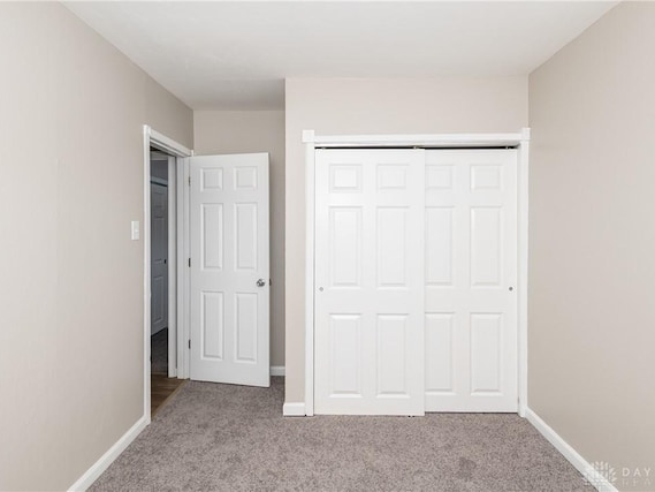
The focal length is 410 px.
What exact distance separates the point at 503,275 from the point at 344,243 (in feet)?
3.95

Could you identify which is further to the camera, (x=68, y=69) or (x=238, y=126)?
(x=238, y=126)

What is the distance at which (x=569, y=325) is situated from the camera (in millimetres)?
2419

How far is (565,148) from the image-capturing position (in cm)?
246

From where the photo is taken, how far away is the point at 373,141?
3003 millimetres

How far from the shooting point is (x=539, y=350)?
278cm

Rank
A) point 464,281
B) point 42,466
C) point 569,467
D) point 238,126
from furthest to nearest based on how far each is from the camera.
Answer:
1. point 238,126
2. point 464,281
3. point 569,467
4. point 42,466

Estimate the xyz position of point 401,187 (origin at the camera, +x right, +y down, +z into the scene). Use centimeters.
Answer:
(54, -43, 303)

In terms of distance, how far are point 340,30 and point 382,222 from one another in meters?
1.32

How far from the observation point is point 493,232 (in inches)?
119

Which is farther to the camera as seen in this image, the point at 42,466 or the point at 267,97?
the point at 267,97

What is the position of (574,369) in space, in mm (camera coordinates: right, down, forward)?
(1442, 717, 2360)

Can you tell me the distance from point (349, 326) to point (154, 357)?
8.53 feet

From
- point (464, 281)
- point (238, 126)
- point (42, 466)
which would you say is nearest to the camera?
point (42, 466)

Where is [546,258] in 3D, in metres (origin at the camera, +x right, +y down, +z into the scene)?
(1.44, 0.08, 2.68)

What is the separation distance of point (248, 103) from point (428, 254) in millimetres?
2034

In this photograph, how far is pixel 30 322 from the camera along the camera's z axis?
6.08ft

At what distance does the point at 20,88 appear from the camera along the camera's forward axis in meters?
1.79

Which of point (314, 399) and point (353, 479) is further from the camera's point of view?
point (314, 399)

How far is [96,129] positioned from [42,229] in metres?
0.71

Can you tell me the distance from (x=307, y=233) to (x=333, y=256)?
0.26 m

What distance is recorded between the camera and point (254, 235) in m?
3.63

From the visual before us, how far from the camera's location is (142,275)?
2877 mm
